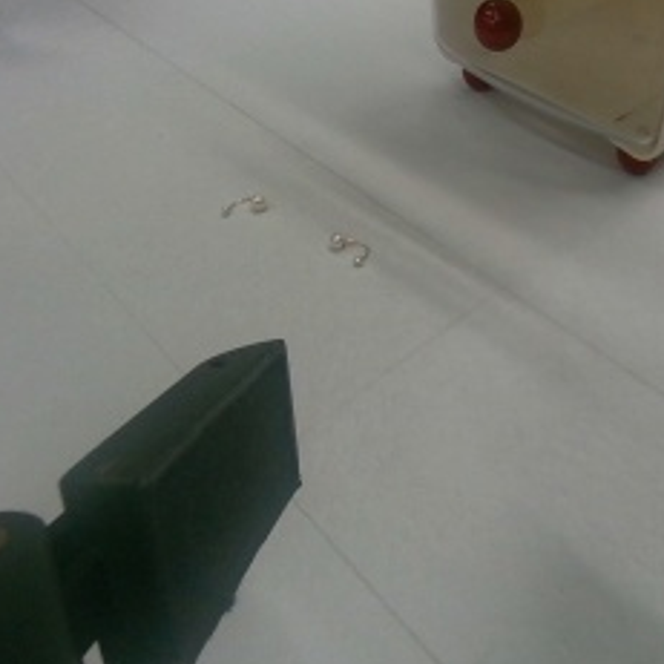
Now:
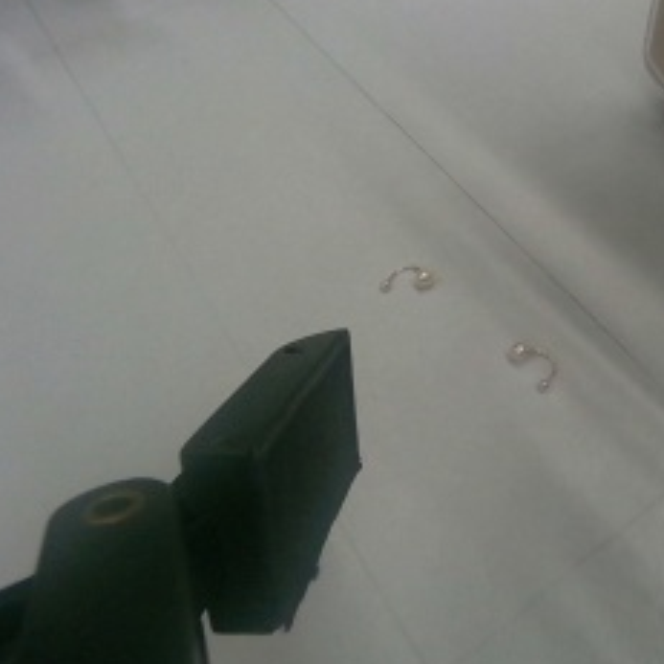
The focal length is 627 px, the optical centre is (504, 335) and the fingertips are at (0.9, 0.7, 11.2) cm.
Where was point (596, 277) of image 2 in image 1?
[403, 191]
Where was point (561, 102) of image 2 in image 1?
[378, 85]
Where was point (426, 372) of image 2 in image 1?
[261, 264]
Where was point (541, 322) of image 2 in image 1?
[356, 223]
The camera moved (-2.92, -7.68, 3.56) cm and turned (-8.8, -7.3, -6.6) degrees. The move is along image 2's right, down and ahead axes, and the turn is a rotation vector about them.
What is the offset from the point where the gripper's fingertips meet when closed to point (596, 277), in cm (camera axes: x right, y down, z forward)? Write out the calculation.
In image 1: (403, 191)
Lens distortion: small
With the camera's turn undone = (403, 191) rotated by (8.8, 7.3, 6.6) degrees = (504, 81)
Parallax in y = 81 - 277 = -196 px
Pixels from centre = 81 - 335 = -254 px
Depth = (focal length * move down - pixels from centre * move ahead) / parallax = (627 * (-7.68) - (-254) * 3.56) / (-196) = (-4815.36 - (-904.24)) / (-196) = -3911.12 / (-196) = 20.0 cm
Right of the camera = (x - centre x) * depth / focal length = (596 - 504) * 20.0 / 627 = 2.9 cm
Down from the camera = (y - centre y) * depth / focal length = (277 - 335) * 20.0 / 627 = -1.9 cm
Offset = (right, down, depth) - fingertips = (2.9, -1.9, 20.0) - (0.9, 0.7, 11.2) = (2.0, -2.6, 8.8) cm
Between the fingers? no
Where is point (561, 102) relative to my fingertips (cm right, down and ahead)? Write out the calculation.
In image 1: (378, 85)
Lens distortion: small
With the camera's turn undone = (378, 85) rotated by (8.8, 7.3, 6.6) degrees = (490, -39)
Parallax in y = -39 - 102 = -141 px
Pixels from centre = -39 - 335 = -374 px
Depth = (focal length * move down - pixels from centre * move ahead) / parallax = (627 * (-7.68) - (-374) * 3.56) / (-141) = (-4815.36 - (-1331.44)) / (-141) = -3483.92 / (-141) = 24.7 cm
Right of the camera = (x - centre x) * depth / focal length = (561 - 504) * 24.7 / 627 = 2.2 cm
Down from the camera = (y - centre y) * depth / focal length = (102 - 335) * 24.7 / 627 = -9.2 cm
Offset = (right, down, depth) - fingertips = (2.2, -9.2, 24.7) - (0.9, 0.7, 11.2) = (1.3, -9.9, 13.5) cm
Between the fingers? no
